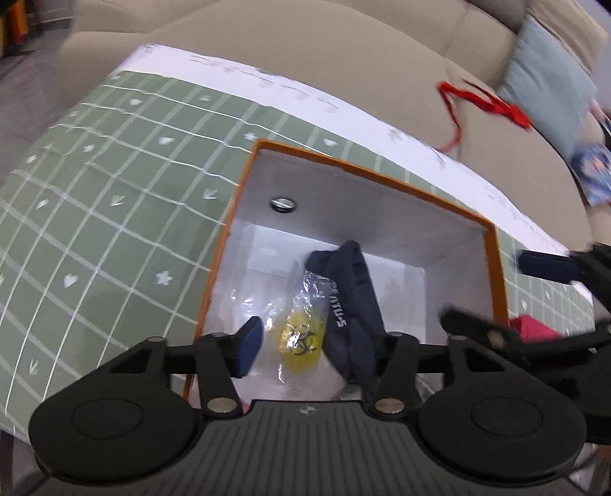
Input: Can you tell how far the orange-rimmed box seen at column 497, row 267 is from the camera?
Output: Around 8.0 inches.
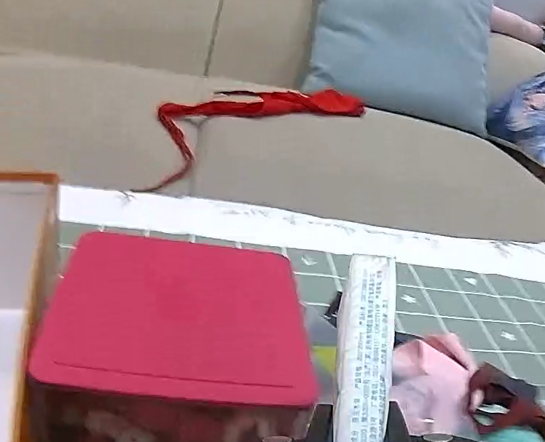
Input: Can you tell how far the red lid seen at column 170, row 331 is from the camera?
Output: Around 9.1 inches.
